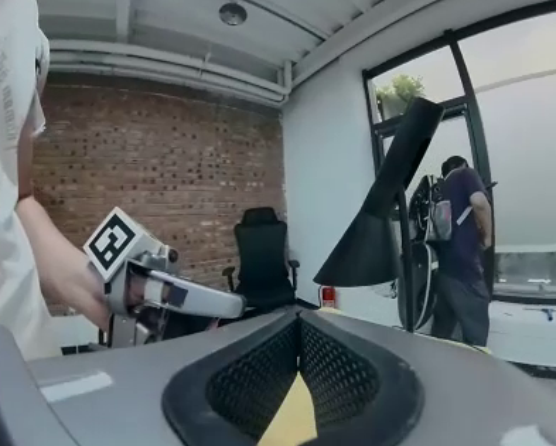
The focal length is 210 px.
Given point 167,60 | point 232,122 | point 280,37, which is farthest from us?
point 232,122

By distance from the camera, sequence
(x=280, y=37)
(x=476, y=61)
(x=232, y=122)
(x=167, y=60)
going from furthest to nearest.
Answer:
1. (x=232, y=122)
2. (x=280, y=37)
3. (x=167, y=60)
4. (x=476, y=61)

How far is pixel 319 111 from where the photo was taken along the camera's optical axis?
6.768 ft

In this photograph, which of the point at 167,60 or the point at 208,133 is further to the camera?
the point at 208,133

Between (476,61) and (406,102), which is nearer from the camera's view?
(476,61)

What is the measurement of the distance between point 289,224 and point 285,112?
1.439 meters

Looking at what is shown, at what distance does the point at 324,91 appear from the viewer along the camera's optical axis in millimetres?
1964

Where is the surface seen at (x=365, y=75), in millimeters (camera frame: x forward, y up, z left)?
(1807, 1527, -887)

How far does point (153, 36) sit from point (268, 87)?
1293 millimetres

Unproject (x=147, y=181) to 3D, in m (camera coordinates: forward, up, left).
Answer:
(1.818, 0.363, 1.210)

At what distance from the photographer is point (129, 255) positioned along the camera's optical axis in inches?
8.08

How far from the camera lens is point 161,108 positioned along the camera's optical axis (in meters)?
1.839

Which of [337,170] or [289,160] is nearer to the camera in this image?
[337,170]

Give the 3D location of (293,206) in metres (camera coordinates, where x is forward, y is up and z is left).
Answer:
(2.516, 0.201, -0.183)

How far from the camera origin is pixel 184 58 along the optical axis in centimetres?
154.2

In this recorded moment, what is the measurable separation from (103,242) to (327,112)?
2.212 m

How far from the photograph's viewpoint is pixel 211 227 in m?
2.165

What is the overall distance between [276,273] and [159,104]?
2.036 metres

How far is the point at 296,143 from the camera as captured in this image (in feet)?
7.874

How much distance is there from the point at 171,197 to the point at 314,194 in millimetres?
1430

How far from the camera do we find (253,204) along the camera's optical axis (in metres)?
2.426

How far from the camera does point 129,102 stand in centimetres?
166.2

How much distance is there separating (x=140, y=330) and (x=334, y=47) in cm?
239.3
